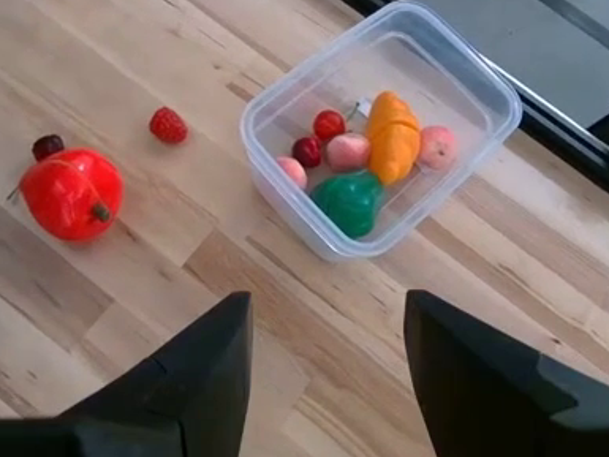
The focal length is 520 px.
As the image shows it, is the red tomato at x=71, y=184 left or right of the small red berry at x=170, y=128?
Left.
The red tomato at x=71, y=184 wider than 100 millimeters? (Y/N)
N.
